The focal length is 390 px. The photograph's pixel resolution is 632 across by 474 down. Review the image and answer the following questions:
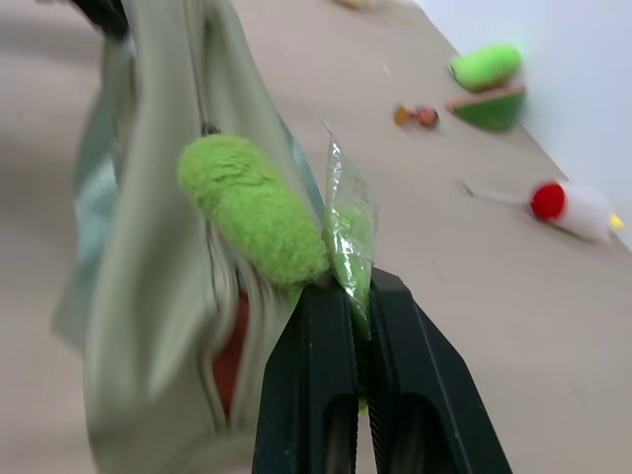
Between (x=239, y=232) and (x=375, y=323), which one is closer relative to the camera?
(x=375, y=323)

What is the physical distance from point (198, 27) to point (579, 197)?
47.5 cm

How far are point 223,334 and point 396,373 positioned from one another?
48 mm

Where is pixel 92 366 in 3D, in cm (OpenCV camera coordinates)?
(-4.6, 2.8, 8.2)

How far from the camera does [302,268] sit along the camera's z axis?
84 mm

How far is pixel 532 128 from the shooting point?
1.874 ft

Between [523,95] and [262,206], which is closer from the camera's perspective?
[262,206]

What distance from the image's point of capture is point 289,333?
7.1 cm

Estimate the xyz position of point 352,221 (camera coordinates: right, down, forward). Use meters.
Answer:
(0.009, -0.003, 0.089)

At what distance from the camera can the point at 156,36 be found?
0.147m

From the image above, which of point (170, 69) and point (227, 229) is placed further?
point (170, 69)

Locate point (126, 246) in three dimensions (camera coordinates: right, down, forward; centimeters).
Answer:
(-4.6, 0.2, 9.7)

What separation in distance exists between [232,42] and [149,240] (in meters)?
0.111

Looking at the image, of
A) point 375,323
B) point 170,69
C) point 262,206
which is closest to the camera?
point 375,323

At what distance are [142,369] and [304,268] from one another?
43 millimetres

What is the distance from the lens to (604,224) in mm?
478

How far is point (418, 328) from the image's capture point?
70 millimetres

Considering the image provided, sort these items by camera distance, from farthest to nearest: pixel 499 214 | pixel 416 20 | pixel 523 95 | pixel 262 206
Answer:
pixel 416 20 → pixel 523 95 → pixel 499 214 → pixel 262 206

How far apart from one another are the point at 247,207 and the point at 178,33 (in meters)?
0.105

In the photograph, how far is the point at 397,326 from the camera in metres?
0.069

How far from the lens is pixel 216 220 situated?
0.097m

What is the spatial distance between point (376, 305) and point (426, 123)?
0.475 m

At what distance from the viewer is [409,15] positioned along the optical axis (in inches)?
30.59
